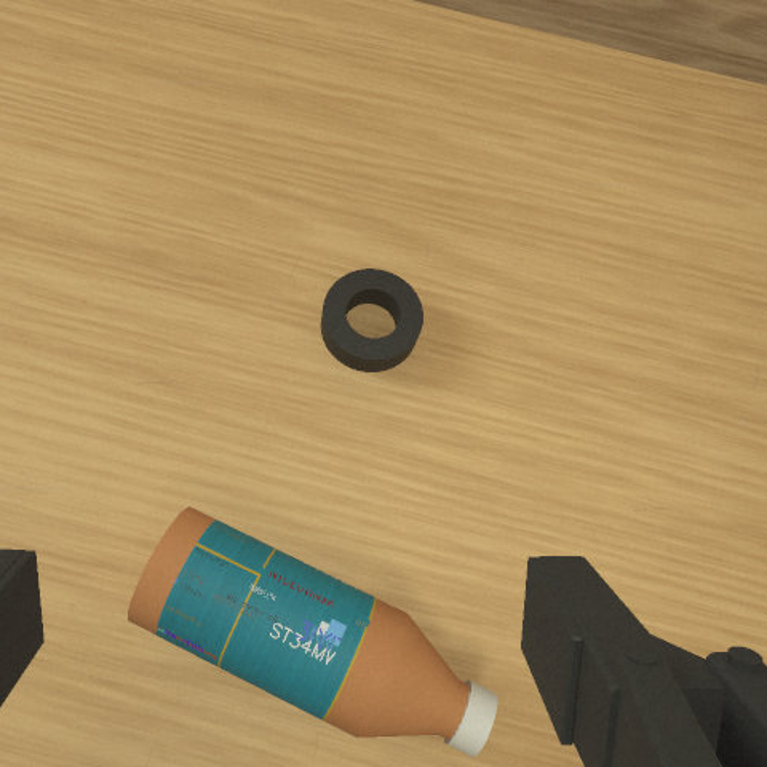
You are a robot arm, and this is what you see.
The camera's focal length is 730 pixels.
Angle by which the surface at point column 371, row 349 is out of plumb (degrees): 90
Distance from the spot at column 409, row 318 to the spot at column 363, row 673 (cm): 19.9
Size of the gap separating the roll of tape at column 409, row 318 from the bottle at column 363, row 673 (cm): 11.8
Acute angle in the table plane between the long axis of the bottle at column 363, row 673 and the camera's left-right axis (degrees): 24
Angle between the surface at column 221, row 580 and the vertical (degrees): 84
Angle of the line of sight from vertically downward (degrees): 23
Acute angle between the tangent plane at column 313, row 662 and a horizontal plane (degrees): 20
